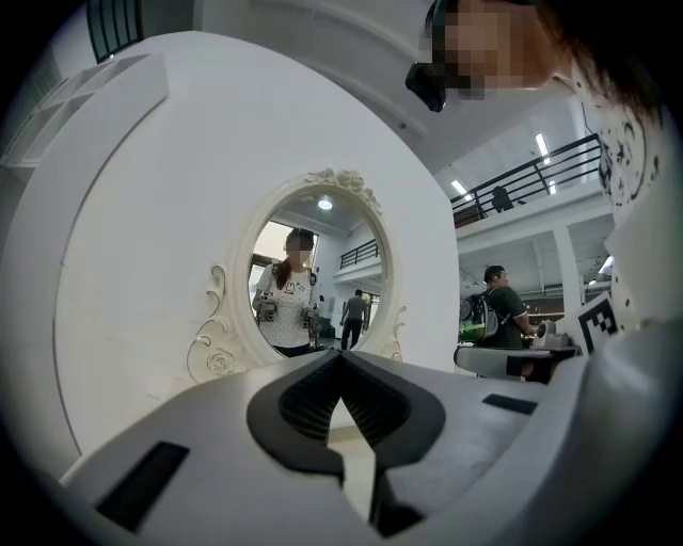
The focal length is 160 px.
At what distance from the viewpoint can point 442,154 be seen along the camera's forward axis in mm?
3643

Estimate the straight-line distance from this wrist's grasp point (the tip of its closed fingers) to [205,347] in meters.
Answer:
0.397

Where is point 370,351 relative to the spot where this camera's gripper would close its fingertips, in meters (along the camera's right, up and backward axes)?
(0.085, -0.198, -0.371)

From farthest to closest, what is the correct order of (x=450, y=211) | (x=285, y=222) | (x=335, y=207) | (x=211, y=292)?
(x=450, y=211) → (x=335, y=207) → (x=285, y=222) → (x=211, y=292)

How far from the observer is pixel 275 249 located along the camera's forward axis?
43.5 cm

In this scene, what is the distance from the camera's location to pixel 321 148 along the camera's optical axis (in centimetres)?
53.7

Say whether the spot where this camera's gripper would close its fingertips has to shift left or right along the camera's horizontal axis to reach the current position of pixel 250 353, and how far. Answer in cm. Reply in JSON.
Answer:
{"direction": "left", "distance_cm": 22.8}

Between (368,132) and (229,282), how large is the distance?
3.195ft

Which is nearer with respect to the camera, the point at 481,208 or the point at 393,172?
the point at 393,172

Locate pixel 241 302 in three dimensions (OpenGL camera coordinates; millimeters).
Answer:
(-238, -70, -346)

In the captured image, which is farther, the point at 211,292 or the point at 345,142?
the point at 345,142

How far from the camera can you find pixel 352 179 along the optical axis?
525 mm

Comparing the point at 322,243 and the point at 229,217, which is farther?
the point at 322,243

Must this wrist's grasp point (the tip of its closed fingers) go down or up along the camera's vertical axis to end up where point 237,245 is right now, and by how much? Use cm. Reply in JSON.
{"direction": "up", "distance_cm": 12.2}

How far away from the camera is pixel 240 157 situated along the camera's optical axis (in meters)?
0.397

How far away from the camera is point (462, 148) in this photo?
10.659ft

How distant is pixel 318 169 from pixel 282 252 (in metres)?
0.327

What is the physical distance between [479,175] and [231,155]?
6.323 m

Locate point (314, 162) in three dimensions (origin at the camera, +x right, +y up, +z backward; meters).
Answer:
(-0.098, 0.396, -0.507)

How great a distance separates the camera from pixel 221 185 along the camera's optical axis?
0.364m

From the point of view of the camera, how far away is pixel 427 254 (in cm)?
74.4

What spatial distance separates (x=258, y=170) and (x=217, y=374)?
0.577 m

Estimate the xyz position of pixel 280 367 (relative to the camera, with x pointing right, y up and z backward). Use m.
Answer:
(-0.033, -0.051, -0.077)

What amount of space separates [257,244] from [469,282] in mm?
5371

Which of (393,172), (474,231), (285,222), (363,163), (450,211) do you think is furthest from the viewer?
(474,231)

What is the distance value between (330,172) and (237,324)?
1.742ft

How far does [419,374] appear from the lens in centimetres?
6.8
